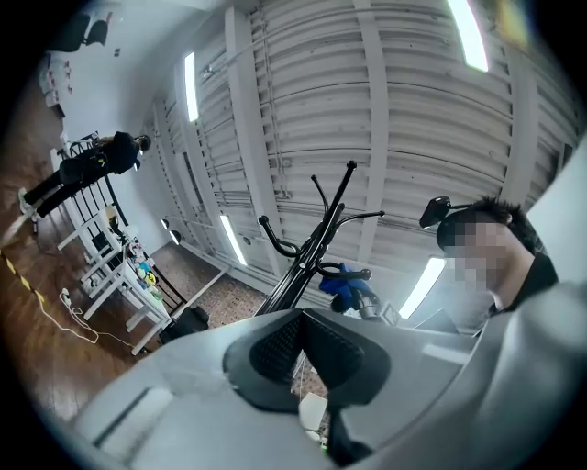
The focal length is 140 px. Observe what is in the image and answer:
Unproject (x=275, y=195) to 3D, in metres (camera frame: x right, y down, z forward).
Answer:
(-0.421, -0.790, 2.295)

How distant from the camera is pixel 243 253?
2852 millimetres

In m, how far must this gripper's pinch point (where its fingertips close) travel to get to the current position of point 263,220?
0.216

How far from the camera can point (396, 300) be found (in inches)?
88.29

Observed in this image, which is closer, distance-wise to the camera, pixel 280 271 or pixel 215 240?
pixel 280 271

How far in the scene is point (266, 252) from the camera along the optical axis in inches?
129.09

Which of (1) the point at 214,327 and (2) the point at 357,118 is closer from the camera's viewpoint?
(2) the point at 357,118

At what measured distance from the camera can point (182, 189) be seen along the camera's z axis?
3.778 metres

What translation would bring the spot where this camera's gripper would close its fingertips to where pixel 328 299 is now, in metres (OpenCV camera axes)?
(0.552, 1.098, 2.448)

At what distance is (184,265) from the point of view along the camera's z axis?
14.065 feet

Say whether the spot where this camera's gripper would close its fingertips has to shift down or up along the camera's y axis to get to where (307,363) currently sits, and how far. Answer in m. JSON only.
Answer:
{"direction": "down", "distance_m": 2.098}

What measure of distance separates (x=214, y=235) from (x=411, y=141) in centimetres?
508.3

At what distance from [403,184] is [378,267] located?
3.565 ft

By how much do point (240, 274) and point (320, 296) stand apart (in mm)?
2554

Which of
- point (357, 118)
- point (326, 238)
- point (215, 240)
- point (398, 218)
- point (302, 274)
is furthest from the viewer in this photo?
point (215, 240)

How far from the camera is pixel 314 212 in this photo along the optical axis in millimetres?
2131

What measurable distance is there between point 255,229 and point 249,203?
24.48 inches

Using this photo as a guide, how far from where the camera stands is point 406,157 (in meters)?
1.155

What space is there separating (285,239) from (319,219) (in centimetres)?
92.5

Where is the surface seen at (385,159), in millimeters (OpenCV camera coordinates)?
(816, -781, 1084)

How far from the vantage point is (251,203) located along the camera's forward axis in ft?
8.675

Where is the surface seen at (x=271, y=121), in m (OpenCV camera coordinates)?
(-0.400, -1.700, 1.588)

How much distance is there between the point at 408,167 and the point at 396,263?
139.9 cm

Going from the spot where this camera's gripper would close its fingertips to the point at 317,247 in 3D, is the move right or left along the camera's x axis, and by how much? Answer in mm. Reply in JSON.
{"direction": "right", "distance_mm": 32}

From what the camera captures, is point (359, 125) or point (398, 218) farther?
point (398, 218)

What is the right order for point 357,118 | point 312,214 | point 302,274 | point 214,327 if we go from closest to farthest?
point 302,274 < point 357,118 < point 312,214 < point 214,327

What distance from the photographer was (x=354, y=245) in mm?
2106
